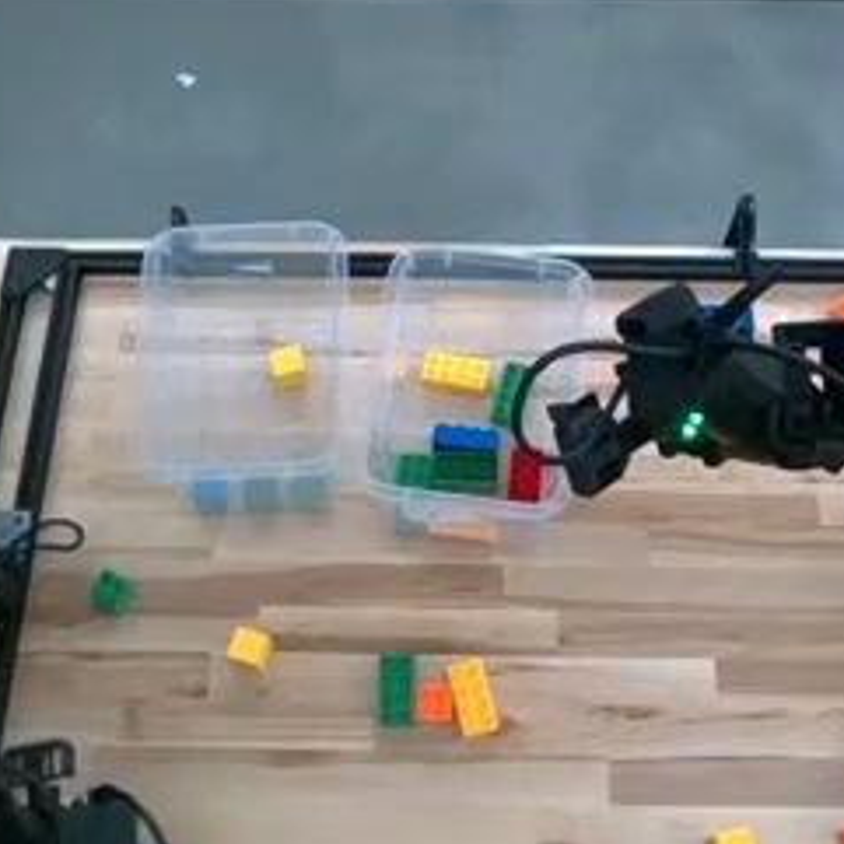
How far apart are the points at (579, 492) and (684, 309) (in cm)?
13.8
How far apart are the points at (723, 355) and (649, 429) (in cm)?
14.8
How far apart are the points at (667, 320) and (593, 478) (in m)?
0.11
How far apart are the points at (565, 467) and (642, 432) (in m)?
0.07
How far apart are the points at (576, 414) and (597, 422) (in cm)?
1.5
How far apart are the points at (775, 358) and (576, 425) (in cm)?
13.6
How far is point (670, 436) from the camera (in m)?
0.75
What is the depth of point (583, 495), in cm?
74.3
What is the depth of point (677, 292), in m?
0.73
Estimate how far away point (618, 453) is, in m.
0.74
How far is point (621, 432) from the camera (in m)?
0.75
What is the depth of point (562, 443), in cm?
73.1
